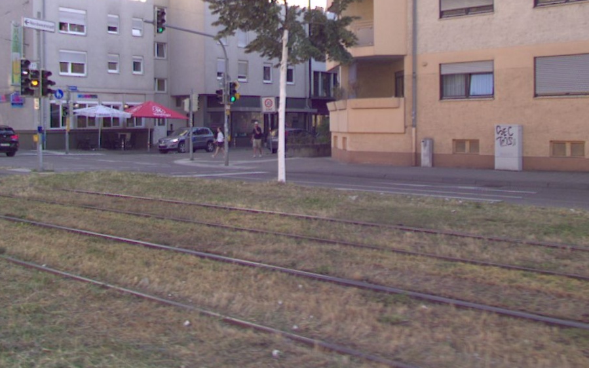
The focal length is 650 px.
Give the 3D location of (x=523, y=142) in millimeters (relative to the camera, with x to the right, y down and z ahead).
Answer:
(7220, -1309, 20917)

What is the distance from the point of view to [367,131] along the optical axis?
81.1ft

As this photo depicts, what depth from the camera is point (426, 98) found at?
23.0 metres

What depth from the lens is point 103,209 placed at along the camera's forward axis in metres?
10.2

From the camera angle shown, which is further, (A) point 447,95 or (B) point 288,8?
(A) point 447,95

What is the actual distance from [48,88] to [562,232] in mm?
16660

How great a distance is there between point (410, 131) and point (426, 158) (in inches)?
45.9

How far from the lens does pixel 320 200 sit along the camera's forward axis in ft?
37.0

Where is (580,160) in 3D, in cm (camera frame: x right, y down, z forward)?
(850, -70, 1992)

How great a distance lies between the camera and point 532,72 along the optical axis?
67.5ft

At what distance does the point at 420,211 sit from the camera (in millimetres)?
9844

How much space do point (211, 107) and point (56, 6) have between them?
1461cm

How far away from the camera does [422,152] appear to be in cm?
2304

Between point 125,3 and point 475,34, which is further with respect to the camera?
point 125,3

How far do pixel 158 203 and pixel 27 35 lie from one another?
34033 millimetres

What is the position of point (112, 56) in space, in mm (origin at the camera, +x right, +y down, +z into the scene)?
(-12798, -8693, 44829)

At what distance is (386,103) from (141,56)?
1091 inches

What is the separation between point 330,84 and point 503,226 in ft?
61.4

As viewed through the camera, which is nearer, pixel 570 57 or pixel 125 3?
pixel 570 57

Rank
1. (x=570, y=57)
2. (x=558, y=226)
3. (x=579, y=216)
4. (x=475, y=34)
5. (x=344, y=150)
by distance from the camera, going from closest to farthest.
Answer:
(x=558, y=226) → (x=579, y=216) → (x=570, y=57) → (x=475, y=34) → (x=344, y=150)

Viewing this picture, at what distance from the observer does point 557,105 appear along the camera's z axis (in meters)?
20.2

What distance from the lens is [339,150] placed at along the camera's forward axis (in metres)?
27.8

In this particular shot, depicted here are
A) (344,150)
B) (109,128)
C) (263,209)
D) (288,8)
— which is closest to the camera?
(263,209)
